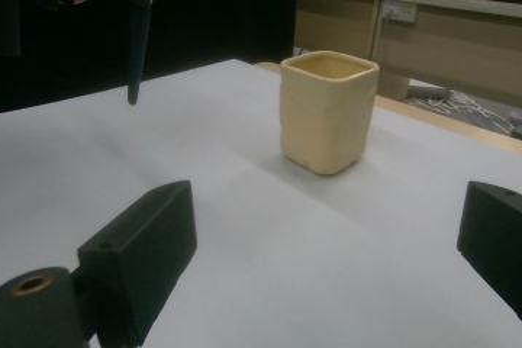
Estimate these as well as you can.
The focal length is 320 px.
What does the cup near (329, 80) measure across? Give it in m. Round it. Just about 0.10 metres.
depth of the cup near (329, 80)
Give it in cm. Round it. About 28 centimetres.
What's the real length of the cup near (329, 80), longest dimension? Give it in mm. 138 millimetres or so.
